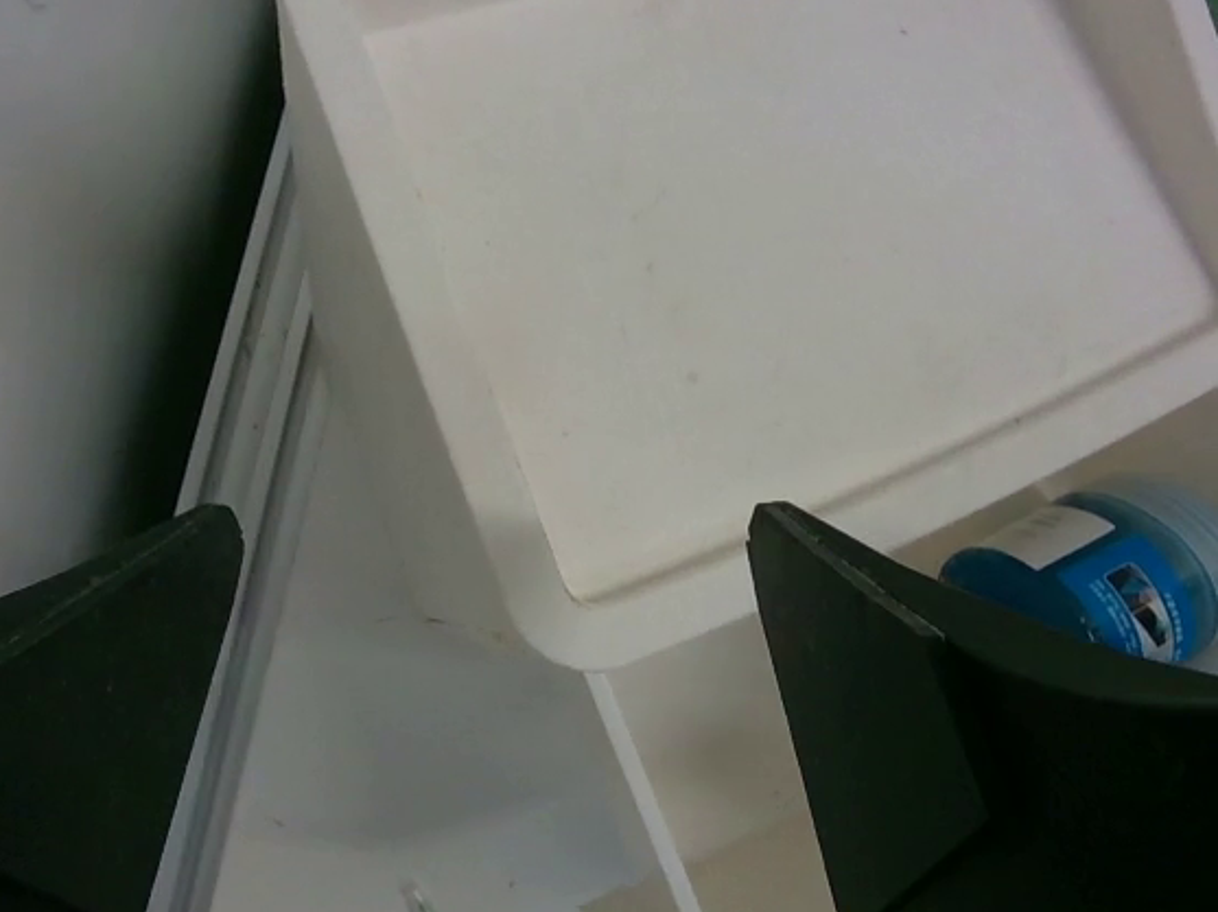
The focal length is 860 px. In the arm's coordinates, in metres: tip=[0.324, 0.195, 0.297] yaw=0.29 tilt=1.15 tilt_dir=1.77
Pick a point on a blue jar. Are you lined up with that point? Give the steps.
Blue jar: pixel (1114, 567)
Going straight down, the gripper lands at: (399, 607)
Offset right in the picture ≈ 0.207 m
Offset up in the picture ≈ 0.002 m
Picture right, in the arm's axes = (cos(yaw), sin(yaw)) = (cos(0.29), sin(0.29)) = (0.958, 0.286)
Picture up, in the arm's axes = (-sin(yaw), cos(yaw)) = (-0.286, 0.958)
Move = offset right * picture right + offset up * picture up = 0.207 * (0.958, 0.286) + 0.002 * (-0.286, 0.958) = (0.198, 0.061) m
New position = tip + move = (0.324, 0.195) + (0.198, 0.061) = (0.522, 0.256) m
Distance to move = sqrt(0.198^2 + 0.061^2) = 0.207 m
Lined up (within 0.02 m)? 0.207 >= 0.02, so no
